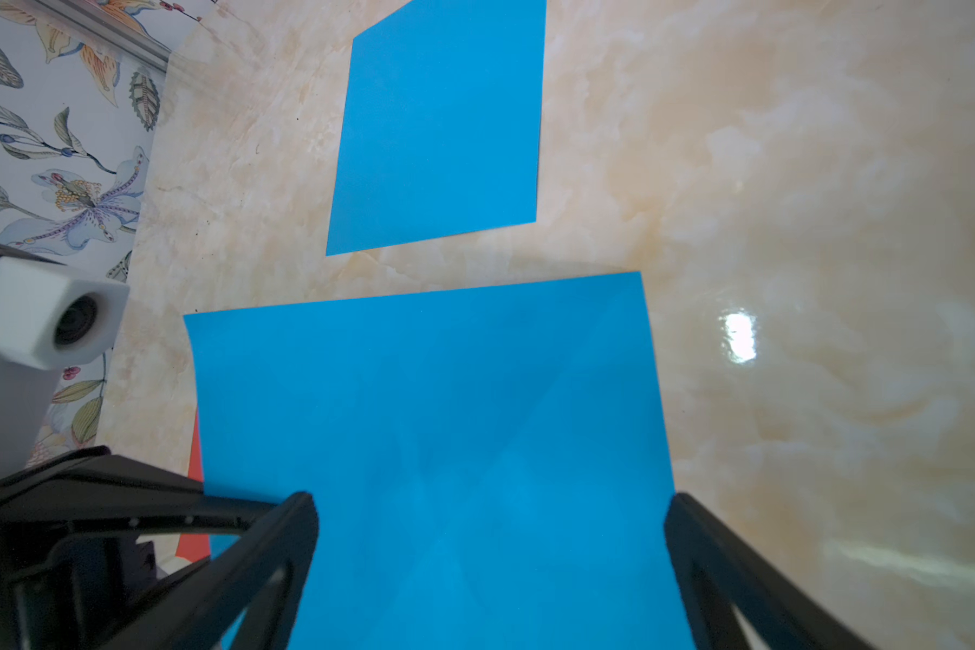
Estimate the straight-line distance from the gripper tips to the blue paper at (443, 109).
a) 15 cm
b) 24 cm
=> b)
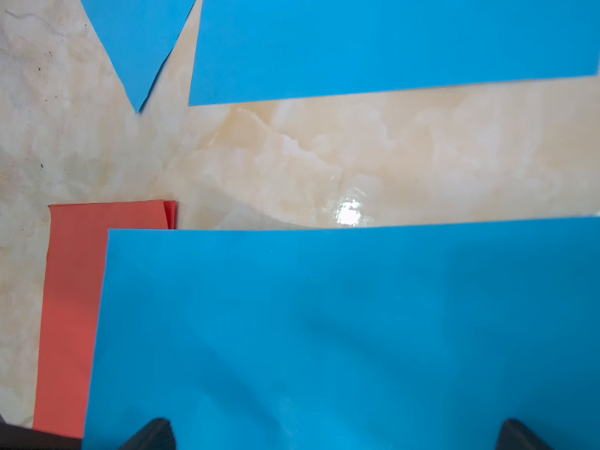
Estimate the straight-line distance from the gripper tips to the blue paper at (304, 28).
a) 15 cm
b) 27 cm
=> a)
